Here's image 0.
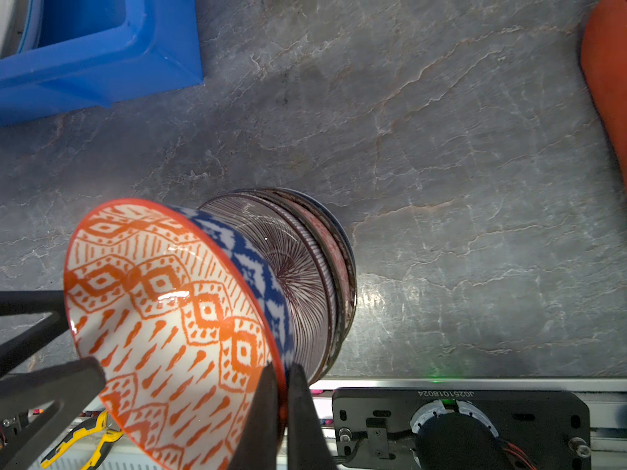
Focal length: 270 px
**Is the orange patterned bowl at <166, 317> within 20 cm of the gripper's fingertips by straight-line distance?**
yes

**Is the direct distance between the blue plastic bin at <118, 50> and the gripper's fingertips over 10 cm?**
yes

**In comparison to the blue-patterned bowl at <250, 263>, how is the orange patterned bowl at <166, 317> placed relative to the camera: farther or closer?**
farther

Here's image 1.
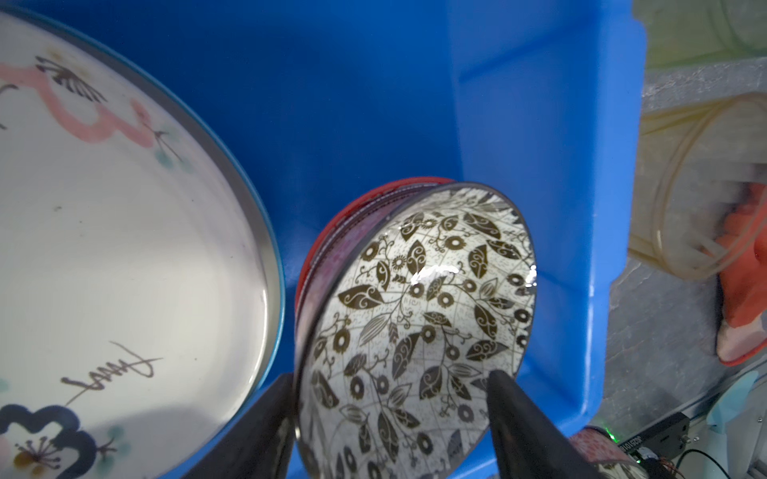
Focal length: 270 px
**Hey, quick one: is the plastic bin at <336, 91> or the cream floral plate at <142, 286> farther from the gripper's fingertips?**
the plastic bin

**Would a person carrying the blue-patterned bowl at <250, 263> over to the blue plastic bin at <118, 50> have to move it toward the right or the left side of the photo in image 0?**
left

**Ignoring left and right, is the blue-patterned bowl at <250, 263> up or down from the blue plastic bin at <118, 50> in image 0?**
down

